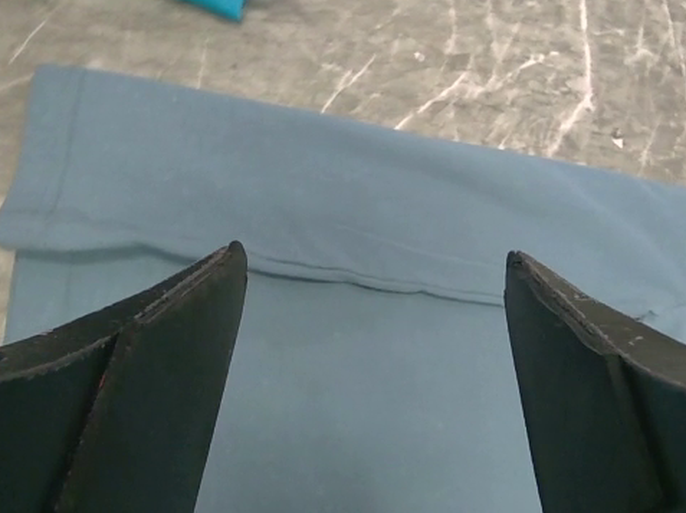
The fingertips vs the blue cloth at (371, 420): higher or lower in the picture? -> higher
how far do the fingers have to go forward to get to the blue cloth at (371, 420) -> 24 mm
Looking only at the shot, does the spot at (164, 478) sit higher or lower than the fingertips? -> lower
